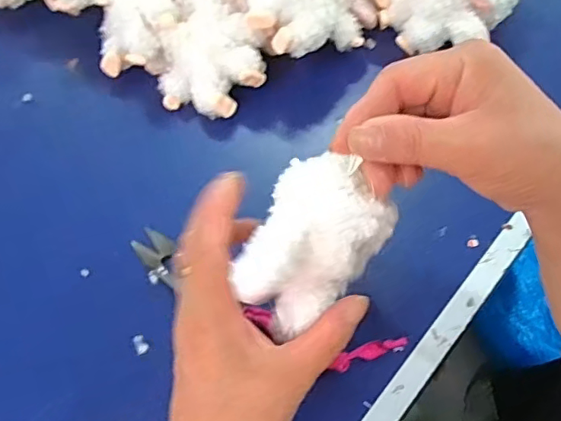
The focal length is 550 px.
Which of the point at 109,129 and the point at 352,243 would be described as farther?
the point at 109,129

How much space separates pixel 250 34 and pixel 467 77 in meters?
0.268

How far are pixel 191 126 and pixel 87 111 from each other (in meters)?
0.104

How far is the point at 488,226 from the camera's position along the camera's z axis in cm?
38.6

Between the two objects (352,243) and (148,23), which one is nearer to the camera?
(352,243)

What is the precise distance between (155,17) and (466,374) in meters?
0.652

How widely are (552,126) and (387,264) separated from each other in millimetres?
182

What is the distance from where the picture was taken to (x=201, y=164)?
0.476 metres

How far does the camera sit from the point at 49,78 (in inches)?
22.15

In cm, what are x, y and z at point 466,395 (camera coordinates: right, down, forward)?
(29.1, 29.0, 80.3)

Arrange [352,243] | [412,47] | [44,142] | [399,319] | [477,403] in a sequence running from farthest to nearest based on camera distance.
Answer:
[477,403] > [44,142] > [412,47] > [399,319] > [352,243]

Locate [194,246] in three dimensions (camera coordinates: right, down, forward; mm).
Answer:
(-42, 19, 300)

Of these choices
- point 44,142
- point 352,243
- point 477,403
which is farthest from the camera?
point 477,403

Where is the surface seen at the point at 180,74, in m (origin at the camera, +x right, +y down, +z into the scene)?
(-0.080, -0.116, 0.500)

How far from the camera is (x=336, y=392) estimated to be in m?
0.351

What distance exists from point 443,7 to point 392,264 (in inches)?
9.23

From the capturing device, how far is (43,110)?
546 millimetres

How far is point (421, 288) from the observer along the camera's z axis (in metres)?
0.393

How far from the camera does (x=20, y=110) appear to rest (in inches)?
21.58

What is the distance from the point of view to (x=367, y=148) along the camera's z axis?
0.257 m

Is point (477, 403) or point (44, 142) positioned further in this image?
point (477, 403)

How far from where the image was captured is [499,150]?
9.33 inches

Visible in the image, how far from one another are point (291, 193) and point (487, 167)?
0.101 metres
